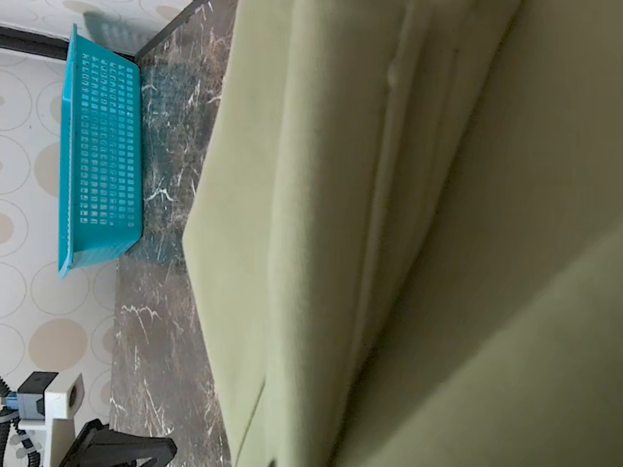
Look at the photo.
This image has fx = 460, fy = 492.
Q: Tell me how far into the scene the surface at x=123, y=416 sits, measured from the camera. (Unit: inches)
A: 32.6 inches
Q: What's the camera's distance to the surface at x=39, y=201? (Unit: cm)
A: 90.1 centimeters
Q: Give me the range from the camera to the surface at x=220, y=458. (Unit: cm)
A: 42.6 centimeters
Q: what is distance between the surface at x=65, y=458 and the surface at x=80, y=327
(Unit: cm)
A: 58.6 centimeters
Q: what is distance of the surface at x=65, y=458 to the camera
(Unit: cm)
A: 43.7 centimeters
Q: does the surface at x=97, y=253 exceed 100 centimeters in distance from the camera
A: Nope
